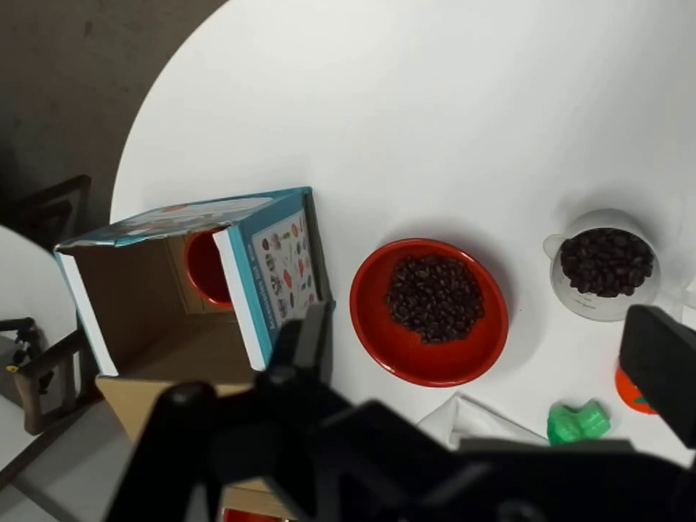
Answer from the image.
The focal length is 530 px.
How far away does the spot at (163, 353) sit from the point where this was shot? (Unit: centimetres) approximately 62.7 centimetres
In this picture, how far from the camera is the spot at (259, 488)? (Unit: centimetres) approximately 57.8 centimetres
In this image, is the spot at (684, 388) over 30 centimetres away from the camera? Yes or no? no
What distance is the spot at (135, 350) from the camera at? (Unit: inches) approximately 24.8 inches
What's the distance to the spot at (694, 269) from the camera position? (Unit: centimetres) approximately 46.6 centimetres
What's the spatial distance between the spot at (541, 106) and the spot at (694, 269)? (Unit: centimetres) approximately 20.3 centimetres
